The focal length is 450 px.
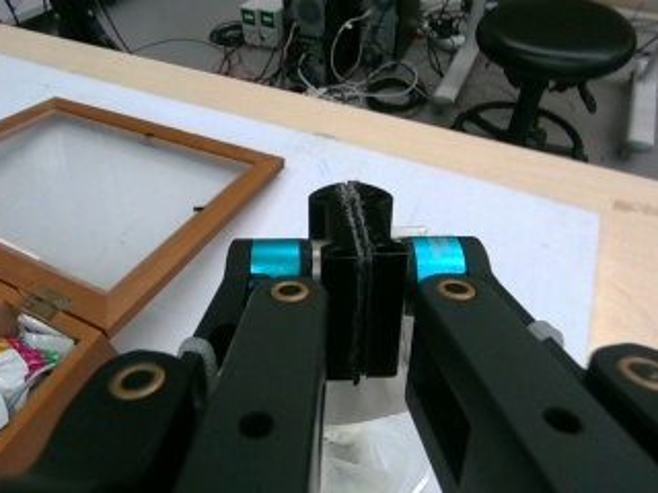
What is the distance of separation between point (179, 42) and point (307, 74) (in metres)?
0.68

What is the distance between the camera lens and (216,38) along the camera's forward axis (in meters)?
1.89

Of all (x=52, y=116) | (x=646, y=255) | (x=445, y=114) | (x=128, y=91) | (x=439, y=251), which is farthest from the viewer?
(x=445, y=114)

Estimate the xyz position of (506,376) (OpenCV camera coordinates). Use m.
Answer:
(0.022, 0.017, 0.057)

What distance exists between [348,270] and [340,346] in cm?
1.7

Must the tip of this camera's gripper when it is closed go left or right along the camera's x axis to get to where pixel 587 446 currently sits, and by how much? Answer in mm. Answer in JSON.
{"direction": "right", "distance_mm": 23}

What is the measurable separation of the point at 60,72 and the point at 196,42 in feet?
5.21

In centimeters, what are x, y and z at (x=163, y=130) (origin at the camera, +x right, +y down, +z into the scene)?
(-14.6, -10.2, 38.6)

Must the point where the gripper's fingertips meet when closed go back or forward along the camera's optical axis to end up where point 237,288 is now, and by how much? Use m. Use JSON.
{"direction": "back", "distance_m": 0.025}

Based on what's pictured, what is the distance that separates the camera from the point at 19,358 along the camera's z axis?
0.21 m

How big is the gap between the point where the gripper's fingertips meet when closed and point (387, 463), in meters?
0.15

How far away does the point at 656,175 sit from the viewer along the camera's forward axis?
129.9cm

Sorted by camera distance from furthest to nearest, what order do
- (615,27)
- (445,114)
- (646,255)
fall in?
(445,114), (615,27), (646,255)

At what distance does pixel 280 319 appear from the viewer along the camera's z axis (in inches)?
2.65

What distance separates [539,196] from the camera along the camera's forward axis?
0.35 metres

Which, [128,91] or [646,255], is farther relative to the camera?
[128,91]

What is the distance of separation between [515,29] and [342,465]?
100.3 centimetres

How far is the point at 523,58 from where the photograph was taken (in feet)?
3.00

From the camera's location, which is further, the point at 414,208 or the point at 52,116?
the point at 52,116

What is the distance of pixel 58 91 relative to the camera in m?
0.46

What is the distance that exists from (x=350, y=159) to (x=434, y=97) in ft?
4.08

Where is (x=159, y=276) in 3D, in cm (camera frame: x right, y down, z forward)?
(-9.7, 1.7, 25.1)

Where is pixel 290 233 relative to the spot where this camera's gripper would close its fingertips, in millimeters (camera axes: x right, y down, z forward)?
(-32, -16, 216)

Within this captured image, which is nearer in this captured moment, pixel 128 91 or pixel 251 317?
pixel 251 317

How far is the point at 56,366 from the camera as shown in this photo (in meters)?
0.21

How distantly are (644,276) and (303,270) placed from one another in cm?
32.5

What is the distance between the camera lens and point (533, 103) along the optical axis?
3.550ft
